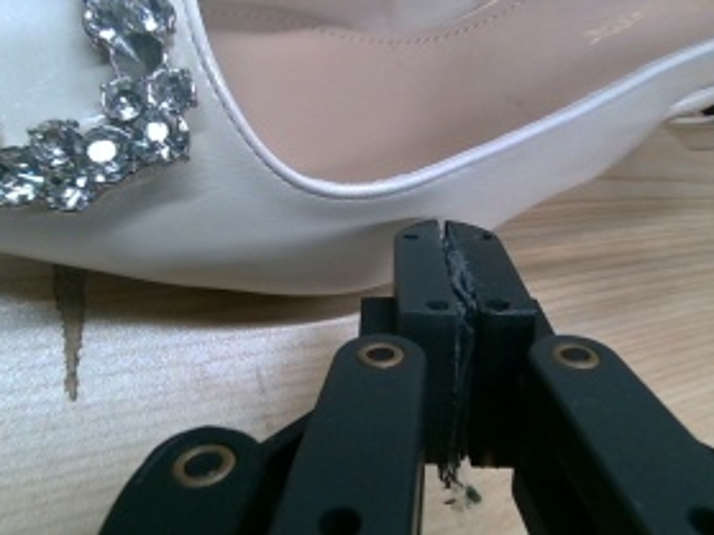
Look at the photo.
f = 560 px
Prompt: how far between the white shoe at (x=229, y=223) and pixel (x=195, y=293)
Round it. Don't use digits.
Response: one inch

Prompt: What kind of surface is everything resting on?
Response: It is a light surface with a wood-grain look.

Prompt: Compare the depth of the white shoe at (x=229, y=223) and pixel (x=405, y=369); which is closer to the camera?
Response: pixel (x=405, y=369)

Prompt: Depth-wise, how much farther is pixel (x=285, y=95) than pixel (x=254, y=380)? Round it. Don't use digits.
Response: one inch

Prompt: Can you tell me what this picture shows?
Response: A black robotic gripper with its fingers closed is next to a pale, shiny shoe with a sparkling jeweled decoration on a wood-grain surface.

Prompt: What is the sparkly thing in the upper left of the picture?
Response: A clear rhinestone decoration

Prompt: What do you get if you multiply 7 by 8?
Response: 56

